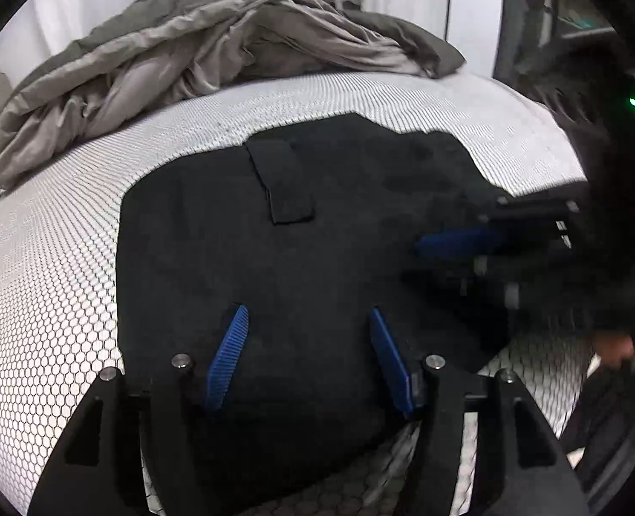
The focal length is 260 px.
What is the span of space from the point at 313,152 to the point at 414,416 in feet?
0.685

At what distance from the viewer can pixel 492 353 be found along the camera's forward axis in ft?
0.421

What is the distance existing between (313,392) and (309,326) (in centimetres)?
3.5

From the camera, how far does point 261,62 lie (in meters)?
0.489

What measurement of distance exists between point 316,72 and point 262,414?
73.4 centimetres

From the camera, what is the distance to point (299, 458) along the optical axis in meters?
0.093

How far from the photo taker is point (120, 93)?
0.989 ft

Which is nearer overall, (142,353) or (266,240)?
(142,353)

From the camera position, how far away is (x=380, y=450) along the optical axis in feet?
0.318

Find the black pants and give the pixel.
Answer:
[300,248]

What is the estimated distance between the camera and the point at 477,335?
135mm

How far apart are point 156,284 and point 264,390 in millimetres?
92

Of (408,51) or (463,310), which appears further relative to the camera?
(408,51)

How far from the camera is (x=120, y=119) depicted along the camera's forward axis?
1.117 feet

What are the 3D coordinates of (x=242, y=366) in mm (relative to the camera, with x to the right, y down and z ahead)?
(-36, 53, 117)

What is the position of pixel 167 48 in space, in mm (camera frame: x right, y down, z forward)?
(-283, -398, 315)

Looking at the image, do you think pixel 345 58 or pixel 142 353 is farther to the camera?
pixel 345 58

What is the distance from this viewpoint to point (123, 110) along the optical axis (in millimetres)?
331

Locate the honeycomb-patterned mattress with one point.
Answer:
[61,240]

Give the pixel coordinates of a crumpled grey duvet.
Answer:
[197,48]
